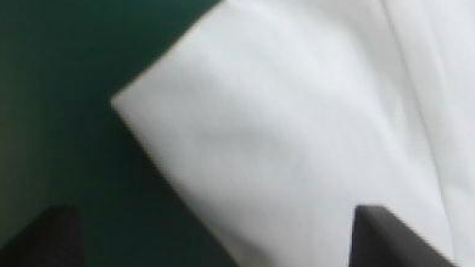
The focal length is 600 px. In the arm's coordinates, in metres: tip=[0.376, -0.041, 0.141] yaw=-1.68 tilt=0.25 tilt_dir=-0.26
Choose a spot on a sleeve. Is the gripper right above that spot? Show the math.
Sleeve: pixel (275, 116)
Spot straight below the gripper: (213, 174)
Error right in the image ≈ 0.018 m
Error up in the image ≈ 0.017 m
Image right, in the arm's axes = (cos(yaw), sin(yaw)) = (cos(-1.68), sin(-1.68)) = (-0.109, -0.994)
Image up, in the arm's axes = (-sin(yaw), cos(yaw)) = (0.994, -0.109)
Move = error right × image right + error up × image up = 0.018 × (-0.109, -0.994) + 0.017 × (0.994, -0.109) = (0.015, -0.020) m
Target = tip + move = (0.376, -0.041) + (0.015, -0.020) = (0.391, -0.061) m
Distance to move = √(0.015² + (-0.020)²) = 0.025 m
Lined up (within 0.02 m)? 0.025 ≥ 0.02, so no
